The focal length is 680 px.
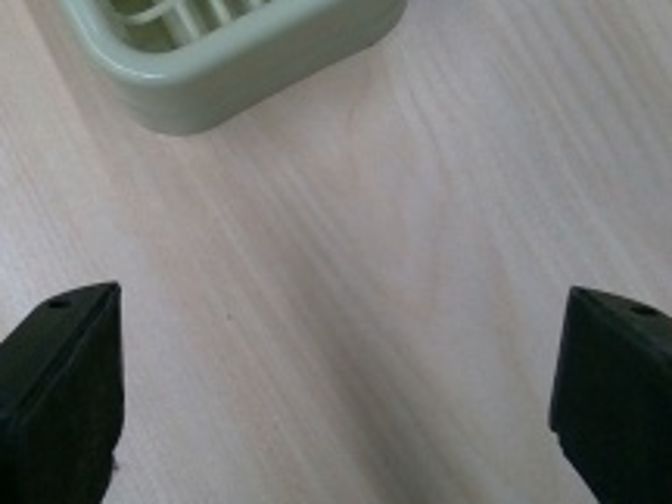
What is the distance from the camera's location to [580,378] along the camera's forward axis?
0.097m

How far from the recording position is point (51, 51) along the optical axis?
0.606 ft

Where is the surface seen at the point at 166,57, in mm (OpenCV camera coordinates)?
(-39, -44, 152)

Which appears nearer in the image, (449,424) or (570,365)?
(570,365)

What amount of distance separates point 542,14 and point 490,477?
0.408 feet

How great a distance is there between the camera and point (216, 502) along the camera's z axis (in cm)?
17.3

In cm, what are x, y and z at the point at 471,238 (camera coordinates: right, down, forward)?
(3.5, -0.3, 18.3)

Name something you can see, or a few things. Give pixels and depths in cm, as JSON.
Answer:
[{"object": "dish", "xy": [238, 51], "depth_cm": 15.4}]

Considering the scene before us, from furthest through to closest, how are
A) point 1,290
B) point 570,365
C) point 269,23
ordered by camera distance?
point 1,290 → point 269,23 → point 570,365

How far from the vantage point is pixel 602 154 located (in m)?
0.187

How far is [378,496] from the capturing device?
0.573ft

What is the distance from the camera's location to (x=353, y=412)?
0.177 meters

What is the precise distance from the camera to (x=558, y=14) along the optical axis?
191 mm

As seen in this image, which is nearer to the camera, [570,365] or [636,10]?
[570,365]

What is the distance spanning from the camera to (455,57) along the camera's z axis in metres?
0.188

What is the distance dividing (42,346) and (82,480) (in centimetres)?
1.8

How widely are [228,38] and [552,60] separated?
0.089 meters
